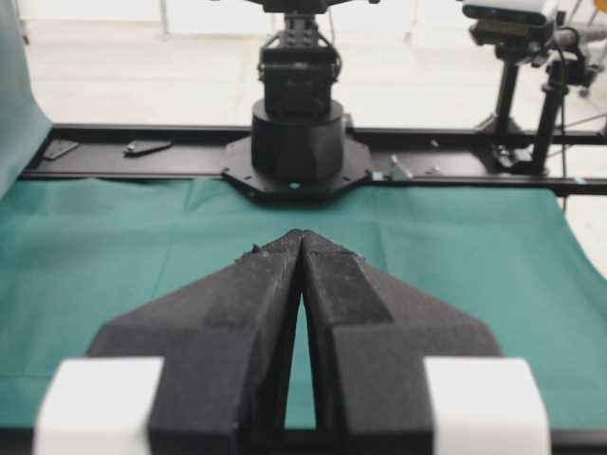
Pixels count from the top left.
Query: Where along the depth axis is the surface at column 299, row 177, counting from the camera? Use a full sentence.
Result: The estimated depth of the surface at column 299, row 177 from the camera is 66.8 cm.
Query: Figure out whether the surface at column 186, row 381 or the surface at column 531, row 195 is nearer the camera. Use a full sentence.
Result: Between the surface at column 531, row 195 and the surface at column 186, row 381, the one closer to the camera is the surface at column 186, row 381.
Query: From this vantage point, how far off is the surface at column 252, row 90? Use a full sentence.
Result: The distance from the camera to the surface at column 252, row 90 is 282.7 cm.
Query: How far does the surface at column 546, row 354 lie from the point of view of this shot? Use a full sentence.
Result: The distance from the camera to the surface at column 546, row 354 comes out to 49.9 cm.
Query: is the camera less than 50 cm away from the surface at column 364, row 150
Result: no
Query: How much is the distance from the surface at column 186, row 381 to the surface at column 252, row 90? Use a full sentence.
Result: From the surface at column 186, row 381 to the surface at column 252, row 90 it is 284.9 cm.
